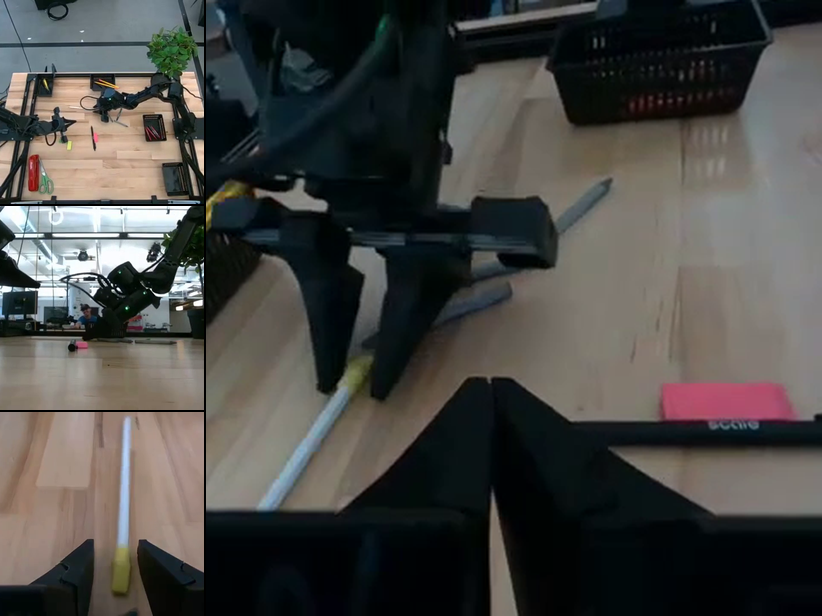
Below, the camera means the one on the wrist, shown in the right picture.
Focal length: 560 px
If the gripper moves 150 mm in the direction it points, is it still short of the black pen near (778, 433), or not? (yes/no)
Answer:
No
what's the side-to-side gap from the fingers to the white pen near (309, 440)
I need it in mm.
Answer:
Left by 76 mm
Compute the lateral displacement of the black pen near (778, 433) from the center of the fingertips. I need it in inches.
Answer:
Right by 4.6 in
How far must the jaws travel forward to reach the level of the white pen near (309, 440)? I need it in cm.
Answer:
13.1 cm
